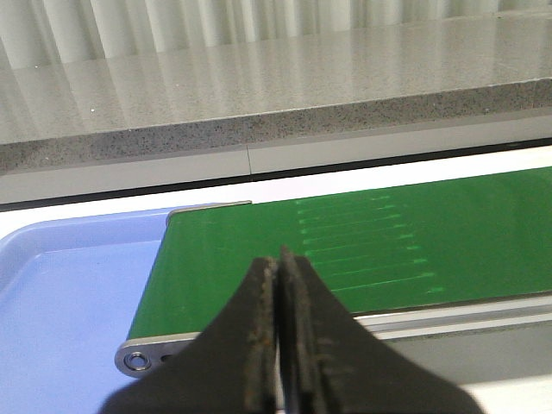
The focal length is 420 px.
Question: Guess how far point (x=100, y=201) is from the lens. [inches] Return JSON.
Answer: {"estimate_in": 23.1}

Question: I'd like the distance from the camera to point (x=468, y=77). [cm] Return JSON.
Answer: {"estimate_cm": 57.2}

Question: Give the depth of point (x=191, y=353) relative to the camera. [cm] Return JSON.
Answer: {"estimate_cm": 7.1}

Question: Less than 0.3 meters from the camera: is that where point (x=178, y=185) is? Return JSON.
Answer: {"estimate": false}

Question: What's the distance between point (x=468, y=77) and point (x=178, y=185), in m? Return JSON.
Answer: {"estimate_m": 0.422}

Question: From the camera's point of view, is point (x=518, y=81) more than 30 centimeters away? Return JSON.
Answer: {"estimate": true}

